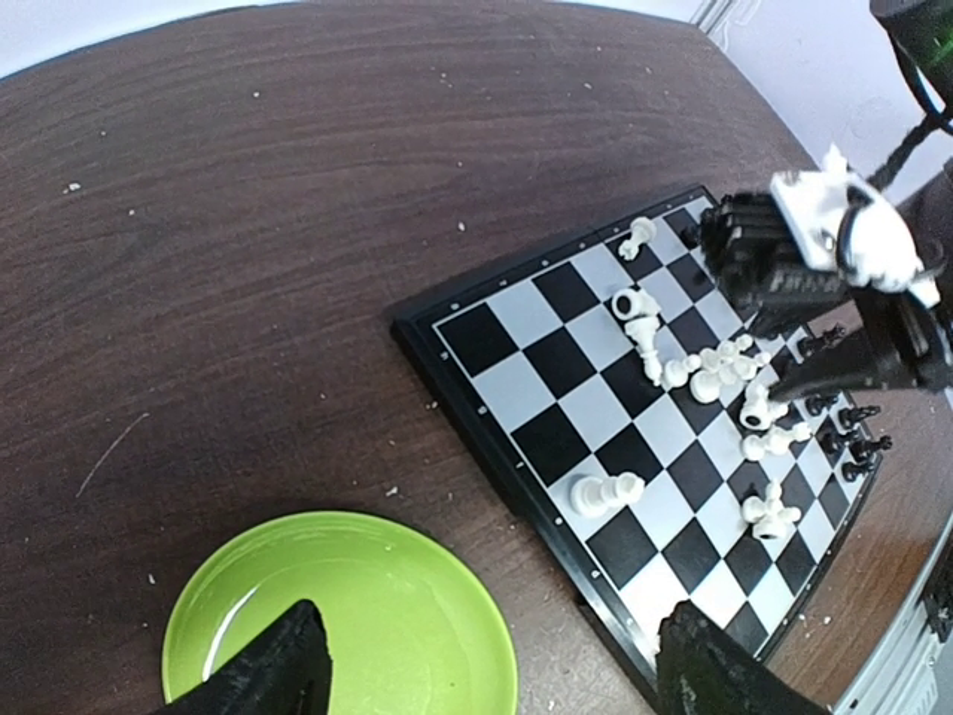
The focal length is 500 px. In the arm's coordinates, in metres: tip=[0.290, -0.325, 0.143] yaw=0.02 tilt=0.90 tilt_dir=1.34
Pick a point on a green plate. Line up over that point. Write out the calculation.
Green plate: at (419, 636)
Going straight down, the gripper lands at: (409, 607)
Offset right in the picture ≈ 0.005 m
Offset up in the picture ≈ -0.013 m
Picture right, in the arm's axes = (cos(yaw), sin(yaw)) = (cos(0.02), sin(0.02)) = (1.000, 0.020)
Picture up, in the arm's axes = (-sin(yaw), cos(yaw)) = (-0.020, 1.000)
Move = offset right × picture right + offset up × picture up = 0.005 × (1.000, 0.020) + (-0.013) × (-0.020, 1.000) = (0.005, -0.013) m
Goal = tip + move = (0.290, -0.325) + (0.005, -0.013) = (0.295, -0.338) m
Length of the move = √(0.005² + (-0.013)²) = 0.014 m
Already lined up (within 0.02 m)? 0.014 < 0.02, so yes
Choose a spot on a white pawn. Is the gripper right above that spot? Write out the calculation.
White pawn: at (644, 230)
Going straight down, the gripper lands at: (409, 607)
Offset right in the picture ≈ 0.126 m
Offset up in the picture ≈ 0.216 m
Picture right, in the arm's axes = (cos(yaw), sin(yaw)) = (cos(0.02), sin(0.02)) = (1.000, 0.020)
Picture up, in the arm's axes = (-sin(yaw), cos(yaw)) = (-0.020, 1.000)
Move = offset right × picture right + offset up × picture up = 0.126 × (1.000, 0.020) + 0.216 × (-0.020, 1.000) = (0.122, 0.219) m
Goal = tip + move = (0.290, -0.325) + (0.122, 0.219) = (0.412, -0.106) m
Length of the move = √(0.122² + 0.219²) = 0.251 m
Lined up (within 0.02 m)? 0.251 ≥ 0.02, so no
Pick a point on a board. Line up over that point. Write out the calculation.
Board: at (521, 350)
Going straight down, the gripper lands at: (409, 607)
Offset right in the picture ≈ 0.048 m
Offset up in the picture ≈ 0.125 m
Picture right, in the arm's axes = (cos(yaw), sin(yaw)) = (cos(0.02), sin(0.02)) = (1.000, 0.020)
Picture up, in the arm's axes = (-sin(yaw), cos(yaw)) = (-0.020, 1.000)
Move = offset right × picture right + offset up × picture up = 0.048 × (1.000, 0.020) + 0.125 × (-0.020, 1.000) = (0.045, 0.126) m
Goal = tip + move = (0.290, -0.325) + (0.045, 0.126) = (0.335, -0.199) m
Length of the move = √(0.045² + 0.126²) = 0.134 m
Already lined up (within 0.02 m)? 0.134 ≥ 0.02, so no
